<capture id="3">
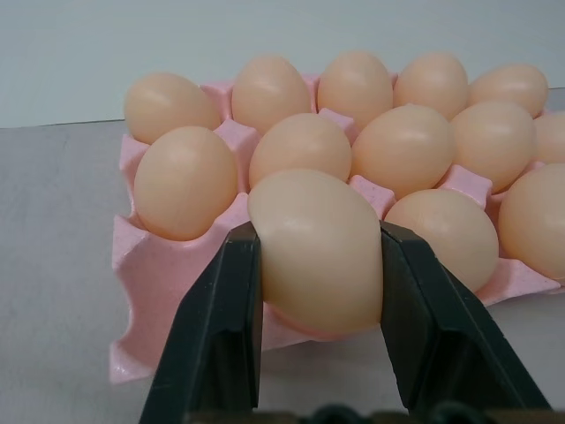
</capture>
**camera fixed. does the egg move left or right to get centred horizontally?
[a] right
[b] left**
a

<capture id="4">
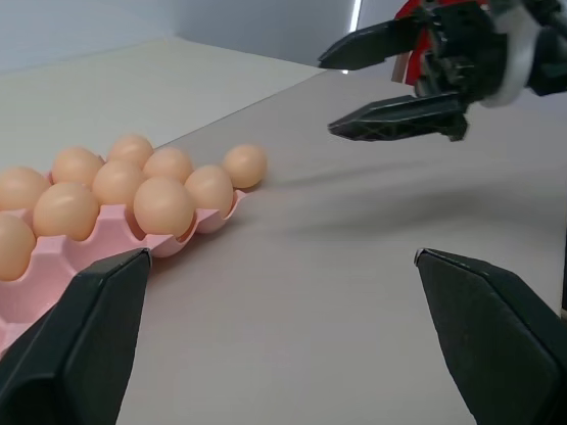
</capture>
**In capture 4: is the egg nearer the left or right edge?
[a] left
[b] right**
a

